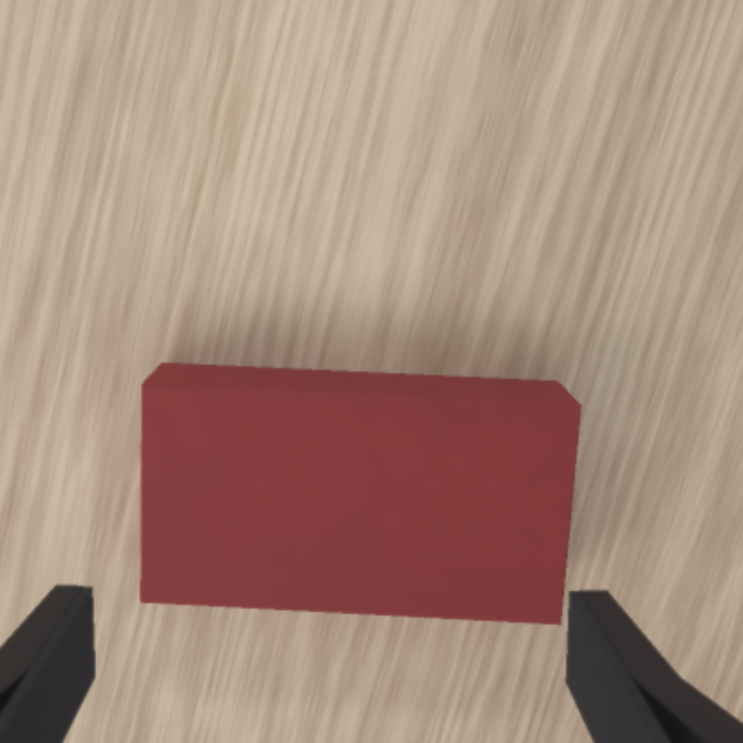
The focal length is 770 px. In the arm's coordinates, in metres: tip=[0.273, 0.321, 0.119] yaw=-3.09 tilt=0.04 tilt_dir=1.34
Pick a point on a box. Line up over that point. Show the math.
Box: pixel (356, 492)
Spot straight below the gripper: (334, 498)
Offset right in the image ≈ 0.005 m
Offset up in the image ≈ 0.001 m
Image right, in the arm's axes = (cos(yaw), sin(yaw)) = (cos(-3.09), sin(-3.09)) = (-0.999, -0.052)
Image up, in the arm's axes = (-sin(yaw), cos(yaw)) = (0.052, -0.999)
Move = offset right × image right + offset up × image up = 0.005 × (-0.999, -0.052) + 0.001 × (0.052, -0.999) = (-0.005, -0.001) m
New position = tip + move = (0.273, 0.321) + (-0.005, -0.001) = (0.268, 0.320) m
Distance to move = √((-0.005)² + (-0.001)²) = 0.005 m
Lined up before moving (within 0.02 m)? 0.005 < 0.02, so yes
